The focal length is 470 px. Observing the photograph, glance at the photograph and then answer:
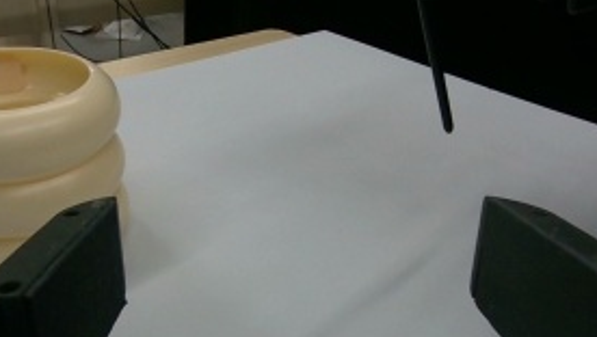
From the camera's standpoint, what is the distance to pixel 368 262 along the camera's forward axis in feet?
0.955

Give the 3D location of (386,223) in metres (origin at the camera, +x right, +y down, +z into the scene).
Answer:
(0.059, 0.038, 0.327)

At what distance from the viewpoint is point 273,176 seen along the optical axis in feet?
1.175

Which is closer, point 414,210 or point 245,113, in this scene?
point 414,210

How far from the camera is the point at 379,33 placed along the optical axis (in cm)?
121.5

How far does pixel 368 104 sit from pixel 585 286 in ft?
1.429

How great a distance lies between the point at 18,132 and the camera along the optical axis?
0.187 metres

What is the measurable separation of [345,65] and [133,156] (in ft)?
1.060

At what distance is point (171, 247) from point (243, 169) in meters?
0.102

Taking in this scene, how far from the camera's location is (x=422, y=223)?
13.12 inches

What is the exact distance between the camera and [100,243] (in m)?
0.085

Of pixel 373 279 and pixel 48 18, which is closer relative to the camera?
pixel 373 279

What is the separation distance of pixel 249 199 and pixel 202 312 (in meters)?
0.106

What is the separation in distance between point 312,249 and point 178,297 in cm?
9.0

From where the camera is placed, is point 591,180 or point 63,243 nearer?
point 63,243

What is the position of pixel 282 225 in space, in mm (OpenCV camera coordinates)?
(-11, 38, 309)

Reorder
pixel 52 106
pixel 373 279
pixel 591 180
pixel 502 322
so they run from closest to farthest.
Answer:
pixel 502 322
pixel 52 106
pixel 373 279
pixel 591 180

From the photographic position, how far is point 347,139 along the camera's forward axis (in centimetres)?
42.8

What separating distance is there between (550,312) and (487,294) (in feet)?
0.059

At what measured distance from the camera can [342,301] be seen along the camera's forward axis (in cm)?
26.0

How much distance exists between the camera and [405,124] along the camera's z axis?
470mm

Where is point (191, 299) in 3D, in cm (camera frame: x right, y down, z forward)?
(-5.7, 7.0, 24.3)

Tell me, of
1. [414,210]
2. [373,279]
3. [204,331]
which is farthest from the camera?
[414,210]
